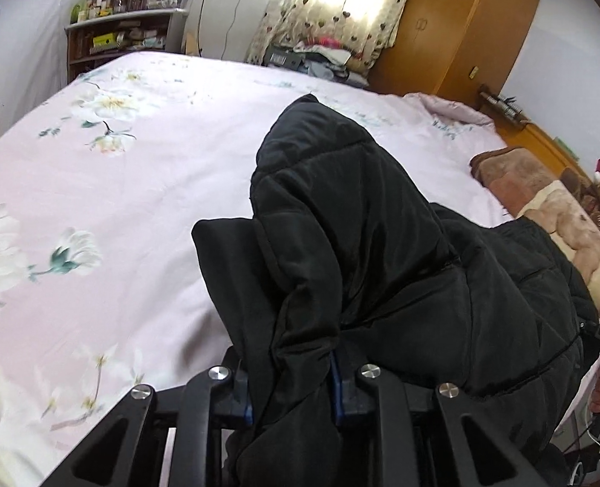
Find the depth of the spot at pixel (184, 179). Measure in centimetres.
30.2

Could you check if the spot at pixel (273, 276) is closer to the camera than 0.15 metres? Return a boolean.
true

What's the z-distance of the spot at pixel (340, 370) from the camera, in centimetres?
7.6

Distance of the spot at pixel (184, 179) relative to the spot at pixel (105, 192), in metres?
0.103

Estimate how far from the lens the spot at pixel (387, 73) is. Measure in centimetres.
145.7

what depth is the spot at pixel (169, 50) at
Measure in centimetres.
103.2

